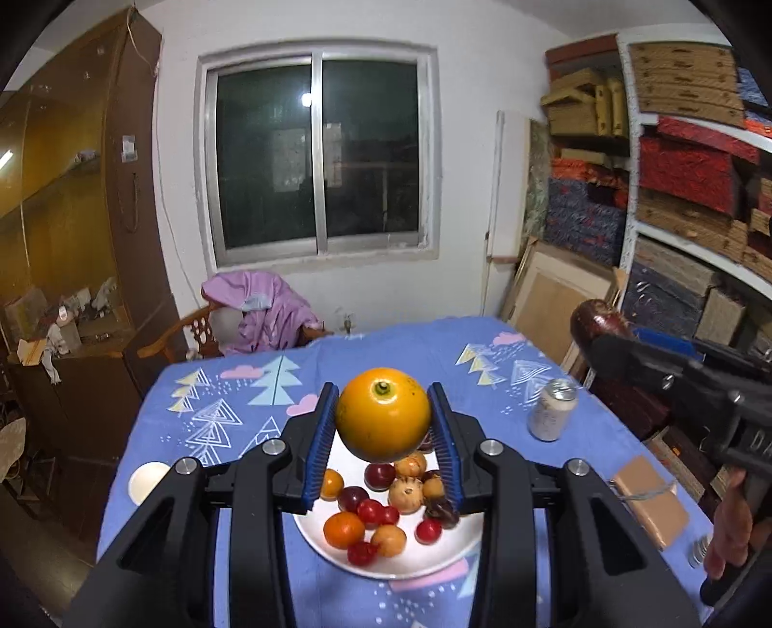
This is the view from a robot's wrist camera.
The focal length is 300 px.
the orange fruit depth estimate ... 4 inches.
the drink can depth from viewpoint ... 15 inches.
